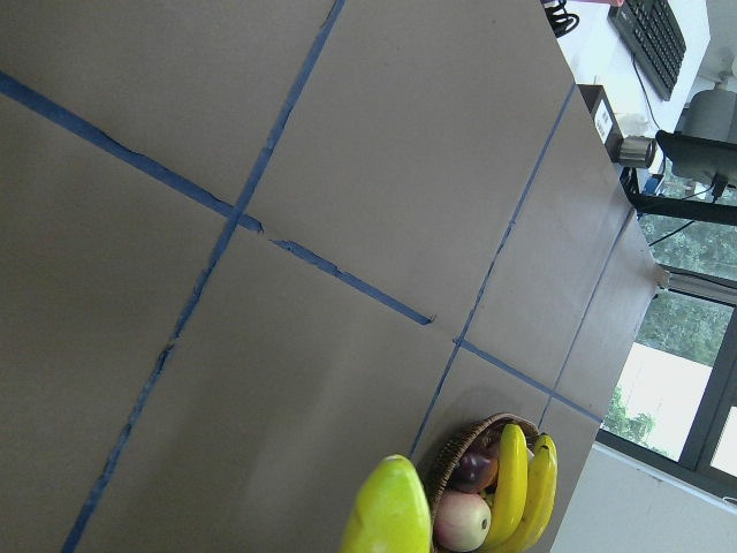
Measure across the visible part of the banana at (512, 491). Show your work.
Actual size: about 4.3 cm
Edge pixels: (496, 488), (527, 494)
Apparent size = sqrt((527 - 496)^2 + (494 - 488)^2) = 32 px
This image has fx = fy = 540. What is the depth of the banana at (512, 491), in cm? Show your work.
Depth = focal length * actual size / apparent size = 540 * 4.3 / 32 = 72.6 cm
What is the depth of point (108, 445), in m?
0.381
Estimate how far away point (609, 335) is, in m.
1.177
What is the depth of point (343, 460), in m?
0.588
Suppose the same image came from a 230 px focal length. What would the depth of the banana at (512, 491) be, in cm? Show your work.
Depth = focal length * actual size / apparent size = 230 * 4.3 / 32 = 30.9 cm
